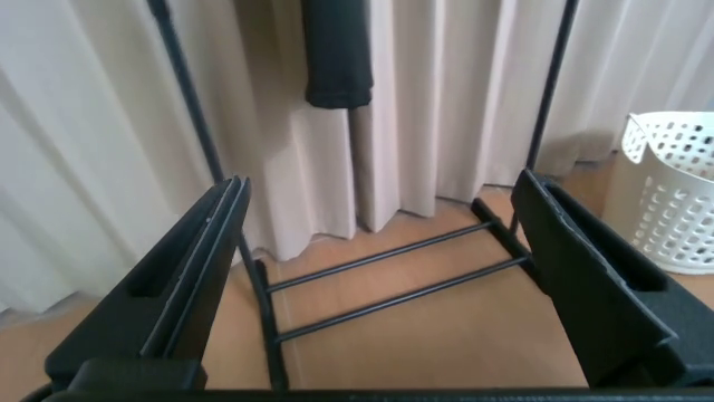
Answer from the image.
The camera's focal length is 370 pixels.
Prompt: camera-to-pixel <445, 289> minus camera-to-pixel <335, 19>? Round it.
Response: 26 in.

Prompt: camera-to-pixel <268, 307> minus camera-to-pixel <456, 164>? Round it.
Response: -9 in.

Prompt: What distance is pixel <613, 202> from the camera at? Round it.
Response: 41 in.

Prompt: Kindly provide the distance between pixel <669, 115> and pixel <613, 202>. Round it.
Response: 12 in.

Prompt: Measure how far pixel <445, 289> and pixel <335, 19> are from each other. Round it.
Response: 33 in.

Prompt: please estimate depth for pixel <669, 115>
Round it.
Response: 42 in.

